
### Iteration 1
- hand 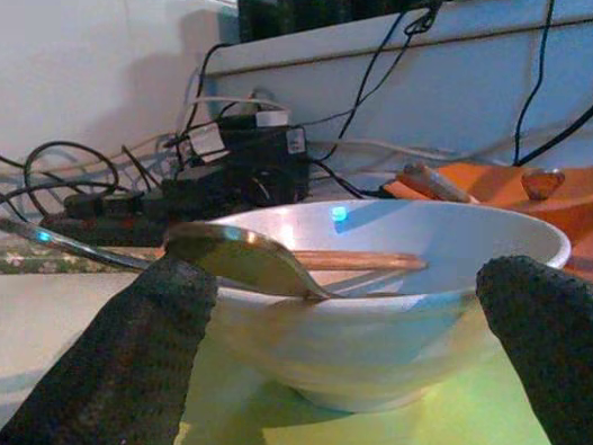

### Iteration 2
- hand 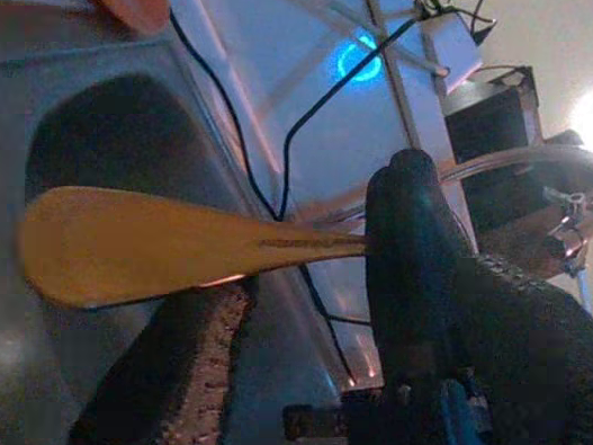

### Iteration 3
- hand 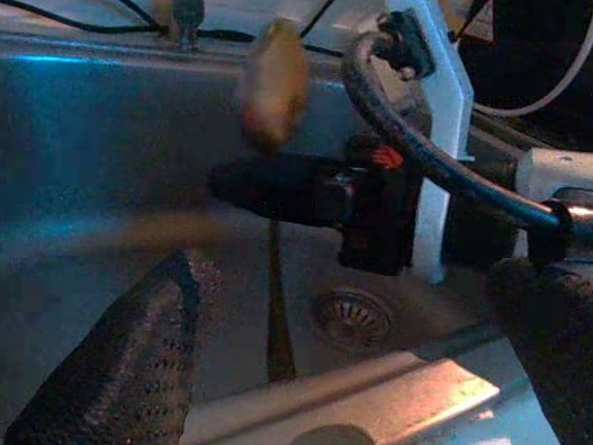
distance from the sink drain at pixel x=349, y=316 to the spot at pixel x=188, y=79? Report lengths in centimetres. 26.4cm.
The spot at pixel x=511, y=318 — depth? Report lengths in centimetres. 9.1cm.
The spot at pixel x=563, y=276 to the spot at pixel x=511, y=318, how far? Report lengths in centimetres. 1.5cm.
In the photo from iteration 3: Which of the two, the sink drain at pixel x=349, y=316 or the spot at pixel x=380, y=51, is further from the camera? The sink drain at pixel x=349, y=316.
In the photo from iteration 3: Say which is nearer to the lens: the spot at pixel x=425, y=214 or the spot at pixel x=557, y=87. The spot at pixel x=425, y=214.
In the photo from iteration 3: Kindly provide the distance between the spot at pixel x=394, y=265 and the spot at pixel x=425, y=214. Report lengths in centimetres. 2.7cm.
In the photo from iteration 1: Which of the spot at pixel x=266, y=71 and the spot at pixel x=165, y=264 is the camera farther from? The spot at pixel x=266, y=71.
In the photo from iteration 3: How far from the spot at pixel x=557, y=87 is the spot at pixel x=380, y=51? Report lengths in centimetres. 38.0cm.
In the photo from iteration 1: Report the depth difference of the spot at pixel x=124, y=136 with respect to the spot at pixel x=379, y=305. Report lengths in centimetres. 55.9cm.
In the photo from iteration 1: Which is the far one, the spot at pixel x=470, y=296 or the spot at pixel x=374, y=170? The spot at pixel x=374, y=170.
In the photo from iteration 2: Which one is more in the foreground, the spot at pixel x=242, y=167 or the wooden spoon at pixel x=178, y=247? The wooden spoon at pixel x=178, y=247.
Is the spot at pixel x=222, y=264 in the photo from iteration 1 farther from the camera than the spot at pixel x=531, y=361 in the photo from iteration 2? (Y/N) Y.
